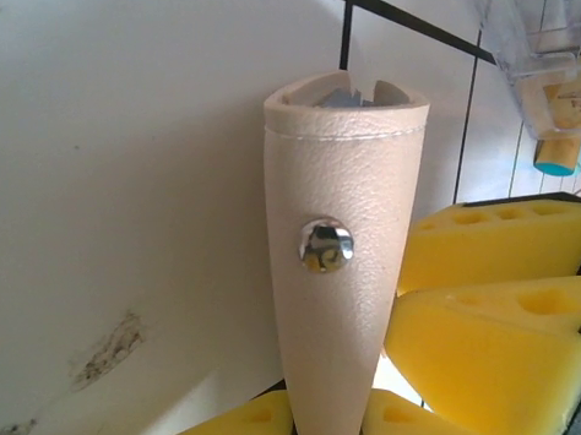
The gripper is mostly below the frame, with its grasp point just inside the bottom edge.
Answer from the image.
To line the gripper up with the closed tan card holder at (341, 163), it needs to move 1 millimetre right.
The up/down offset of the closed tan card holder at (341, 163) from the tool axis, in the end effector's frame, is 55 millimetres up.
